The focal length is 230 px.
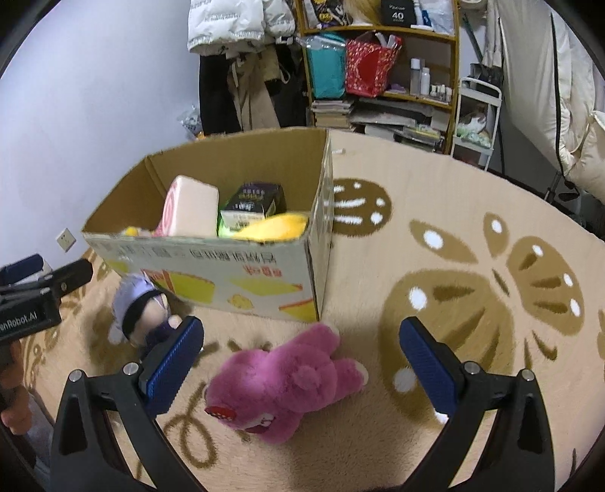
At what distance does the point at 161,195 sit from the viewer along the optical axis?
0.29 metres

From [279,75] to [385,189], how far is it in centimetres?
102.8

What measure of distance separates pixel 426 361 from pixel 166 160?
1.063 ft

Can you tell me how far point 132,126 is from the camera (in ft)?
2.59

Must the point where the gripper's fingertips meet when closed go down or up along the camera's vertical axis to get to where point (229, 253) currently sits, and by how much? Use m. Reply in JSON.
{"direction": "up", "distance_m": 0.035}

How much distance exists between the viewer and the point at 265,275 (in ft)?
0.47

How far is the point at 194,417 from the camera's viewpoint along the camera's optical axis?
0.15 m

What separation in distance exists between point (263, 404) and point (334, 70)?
109.8cm

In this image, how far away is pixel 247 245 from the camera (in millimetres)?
120

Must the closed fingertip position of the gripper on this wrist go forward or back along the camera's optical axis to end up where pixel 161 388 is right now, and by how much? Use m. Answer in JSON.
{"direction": "back", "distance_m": 0.069}

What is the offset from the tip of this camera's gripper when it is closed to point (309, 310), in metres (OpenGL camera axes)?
(0.005, -0.009, -0.048)

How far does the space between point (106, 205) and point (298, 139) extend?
0.23m

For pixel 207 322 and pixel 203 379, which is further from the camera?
pixel 207 322

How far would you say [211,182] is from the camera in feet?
0.88

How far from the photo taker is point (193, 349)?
91 millimetres

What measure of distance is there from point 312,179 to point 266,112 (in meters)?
1.00

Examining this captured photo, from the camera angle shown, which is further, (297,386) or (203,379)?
(203,379)

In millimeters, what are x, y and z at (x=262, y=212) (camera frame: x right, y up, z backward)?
(-36, 35, -211)

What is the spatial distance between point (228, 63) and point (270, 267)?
44.06 inches

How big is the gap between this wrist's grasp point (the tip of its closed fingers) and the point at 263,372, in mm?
55

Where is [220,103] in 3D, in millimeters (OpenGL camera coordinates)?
(-386, 700, -902)

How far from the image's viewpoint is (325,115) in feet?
3.25

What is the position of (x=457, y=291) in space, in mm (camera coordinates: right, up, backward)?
(155, -40, -194)

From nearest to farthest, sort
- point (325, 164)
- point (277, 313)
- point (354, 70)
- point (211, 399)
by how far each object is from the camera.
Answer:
point (211, 399), point (325, 164), point (277, 313), point (354, 70)

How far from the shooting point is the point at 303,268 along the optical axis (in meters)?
0.13

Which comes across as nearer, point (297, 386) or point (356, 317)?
point (297, 386)

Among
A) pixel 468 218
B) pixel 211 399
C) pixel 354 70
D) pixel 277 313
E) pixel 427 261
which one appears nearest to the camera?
pixel 211 399
